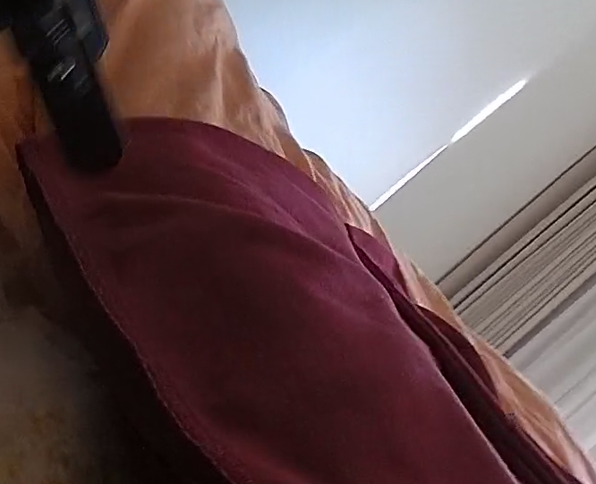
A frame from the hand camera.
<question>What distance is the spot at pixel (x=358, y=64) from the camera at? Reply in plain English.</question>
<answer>Close to 7.2 ft.</answer>
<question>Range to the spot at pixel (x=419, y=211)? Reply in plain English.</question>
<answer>9.3 ft or so.</answer>
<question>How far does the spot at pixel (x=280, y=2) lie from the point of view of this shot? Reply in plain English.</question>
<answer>It's 6.3 ft away.</answer>
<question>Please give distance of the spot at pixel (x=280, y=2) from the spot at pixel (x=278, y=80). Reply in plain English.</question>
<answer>About 0.9 ft apart.</answer>
